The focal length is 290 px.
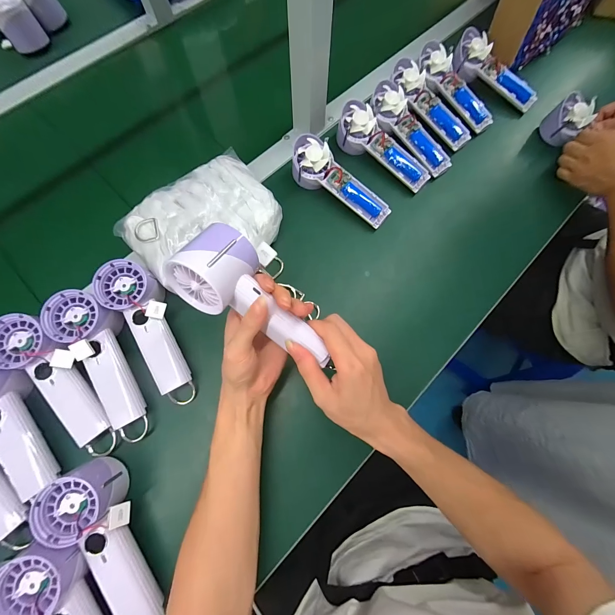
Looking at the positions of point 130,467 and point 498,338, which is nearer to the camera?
point 130,467

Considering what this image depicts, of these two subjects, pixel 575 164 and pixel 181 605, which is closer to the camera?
pixel 181 605

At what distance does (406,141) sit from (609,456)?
569 mm

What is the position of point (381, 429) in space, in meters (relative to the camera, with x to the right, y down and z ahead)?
(0.071, 0.117, 0.276)

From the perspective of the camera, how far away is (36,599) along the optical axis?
26.8 centimetres

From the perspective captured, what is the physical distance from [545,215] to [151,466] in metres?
0.679

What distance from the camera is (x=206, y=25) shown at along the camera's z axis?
2.204 ft

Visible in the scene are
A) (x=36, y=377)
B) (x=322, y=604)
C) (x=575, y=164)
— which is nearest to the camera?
(x=36, y=377)

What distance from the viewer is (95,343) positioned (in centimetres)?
34.4

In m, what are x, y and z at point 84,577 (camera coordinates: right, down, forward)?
(-0.224, 0.271, 0.289)

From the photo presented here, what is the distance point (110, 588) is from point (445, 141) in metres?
0.736

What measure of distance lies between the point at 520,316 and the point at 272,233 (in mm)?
567

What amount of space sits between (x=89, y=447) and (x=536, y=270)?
807mm

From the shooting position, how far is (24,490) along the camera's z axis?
0.321 metres

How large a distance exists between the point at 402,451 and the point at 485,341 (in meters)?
0.754

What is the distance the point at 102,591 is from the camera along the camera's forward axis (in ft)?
0.931

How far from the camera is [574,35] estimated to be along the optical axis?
23.04 inches

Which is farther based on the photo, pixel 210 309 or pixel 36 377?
pixel 36 377

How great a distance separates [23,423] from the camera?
0.334 metres

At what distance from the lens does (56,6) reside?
1.880 ft

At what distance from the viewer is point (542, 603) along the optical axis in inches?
10.48

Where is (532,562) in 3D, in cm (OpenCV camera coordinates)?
(21.0, 23.8, 26.8)

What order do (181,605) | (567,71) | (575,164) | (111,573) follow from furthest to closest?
(567,71)
(575,164)
(111,573)
(181,605)
